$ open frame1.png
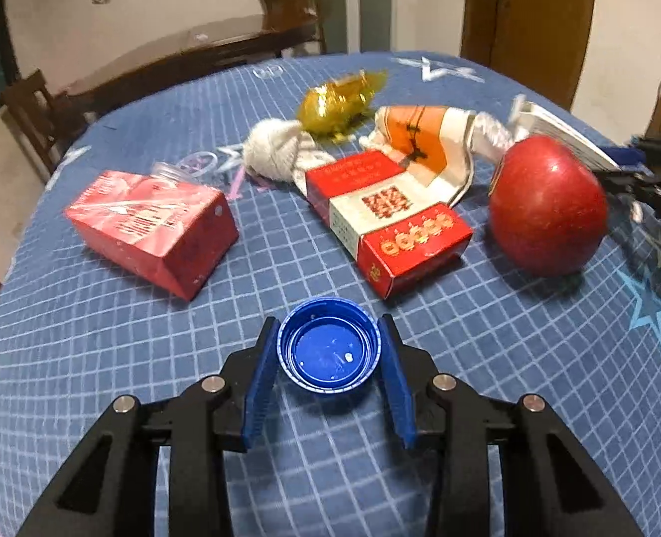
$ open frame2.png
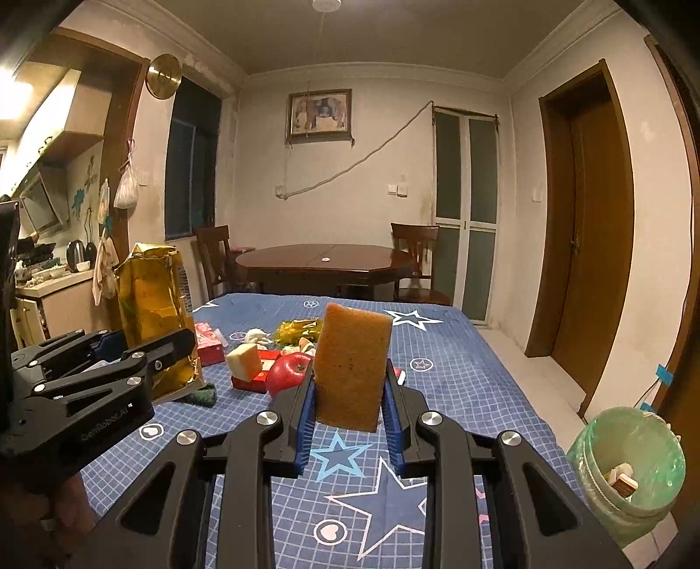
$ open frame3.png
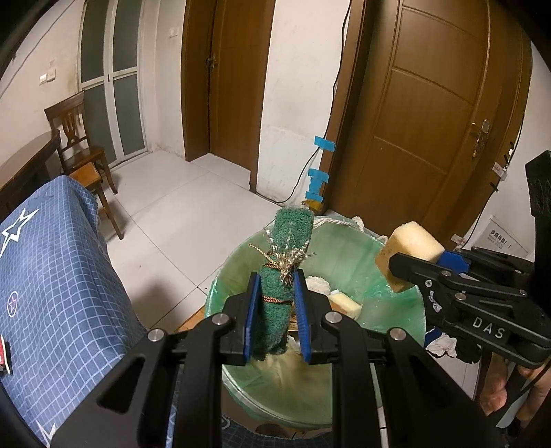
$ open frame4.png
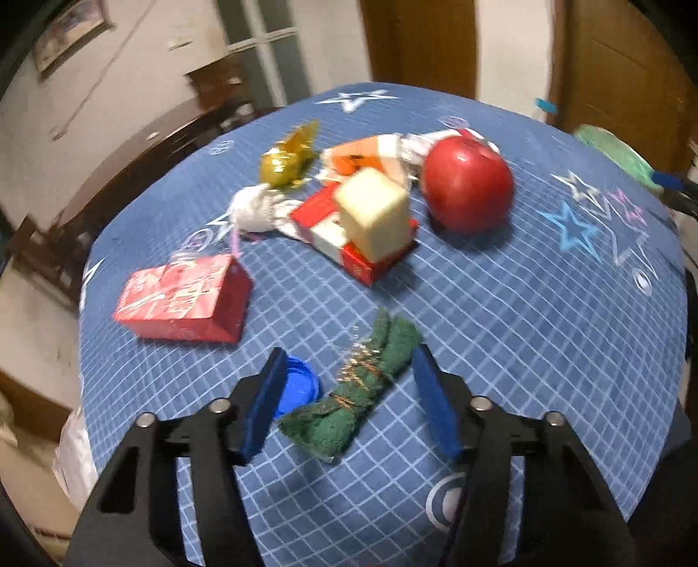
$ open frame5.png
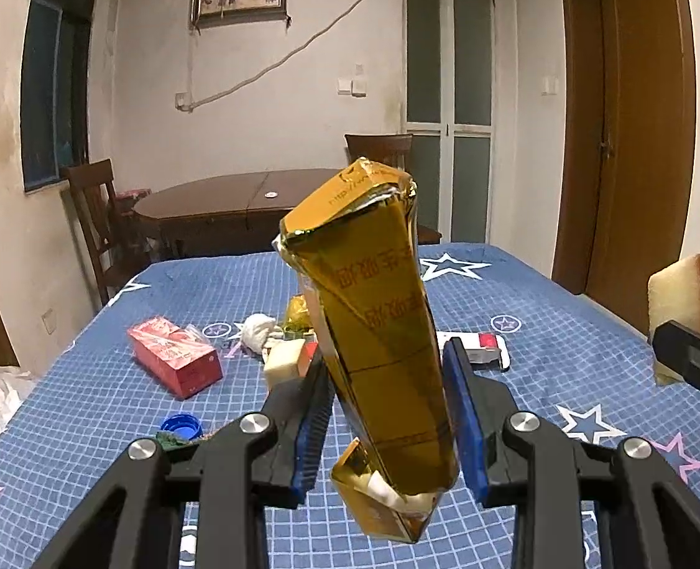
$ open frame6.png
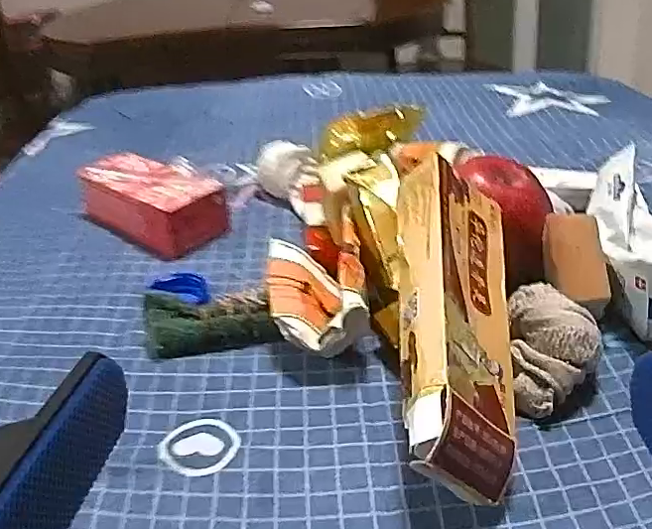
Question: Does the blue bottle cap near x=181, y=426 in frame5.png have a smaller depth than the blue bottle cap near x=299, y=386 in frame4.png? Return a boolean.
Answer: false

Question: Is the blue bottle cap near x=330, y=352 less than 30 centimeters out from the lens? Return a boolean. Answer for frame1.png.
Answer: true

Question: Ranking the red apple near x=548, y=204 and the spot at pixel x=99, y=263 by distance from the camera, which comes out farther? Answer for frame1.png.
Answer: the spot at pixel x=99, y=263

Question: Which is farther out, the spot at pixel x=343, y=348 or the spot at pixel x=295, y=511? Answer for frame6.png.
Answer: the spot at pixel x=343, y=348

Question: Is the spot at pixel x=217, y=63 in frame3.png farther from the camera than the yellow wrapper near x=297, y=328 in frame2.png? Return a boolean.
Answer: true

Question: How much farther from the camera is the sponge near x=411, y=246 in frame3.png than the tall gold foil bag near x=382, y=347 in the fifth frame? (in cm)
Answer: 5.5 centimeters

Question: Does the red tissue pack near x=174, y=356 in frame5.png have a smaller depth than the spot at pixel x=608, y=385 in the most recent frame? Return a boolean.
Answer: false

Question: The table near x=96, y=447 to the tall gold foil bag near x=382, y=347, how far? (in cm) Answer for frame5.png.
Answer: 34.3 centimeters

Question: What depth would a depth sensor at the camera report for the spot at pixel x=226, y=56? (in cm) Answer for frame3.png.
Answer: 128.3 centimeters

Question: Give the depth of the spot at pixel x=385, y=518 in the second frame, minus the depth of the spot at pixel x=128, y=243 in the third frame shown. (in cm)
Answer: -90.9 centimeters

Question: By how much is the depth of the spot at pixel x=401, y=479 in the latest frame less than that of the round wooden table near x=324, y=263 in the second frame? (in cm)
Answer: 112.9 centimeters

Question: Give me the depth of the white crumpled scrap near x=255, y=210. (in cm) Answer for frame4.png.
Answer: 20.4 centimeters

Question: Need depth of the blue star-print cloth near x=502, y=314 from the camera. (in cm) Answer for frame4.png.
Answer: 15.2 centimeters

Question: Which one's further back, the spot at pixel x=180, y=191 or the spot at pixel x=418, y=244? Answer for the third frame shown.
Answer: the spot at pixel x=180, y=191

